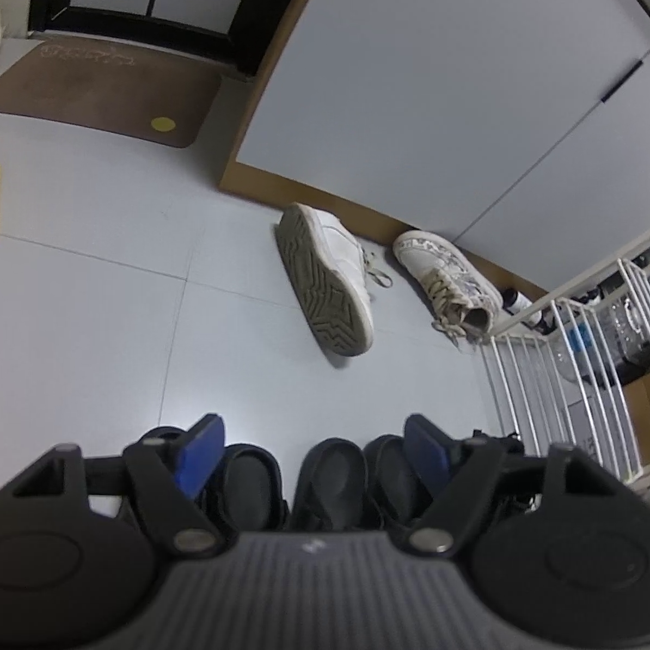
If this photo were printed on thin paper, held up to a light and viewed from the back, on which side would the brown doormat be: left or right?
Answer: right
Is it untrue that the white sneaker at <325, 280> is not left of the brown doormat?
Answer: no
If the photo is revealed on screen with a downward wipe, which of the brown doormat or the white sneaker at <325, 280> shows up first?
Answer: the brown doormat
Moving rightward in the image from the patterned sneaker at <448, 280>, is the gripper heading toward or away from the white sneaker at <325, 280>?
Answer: away from
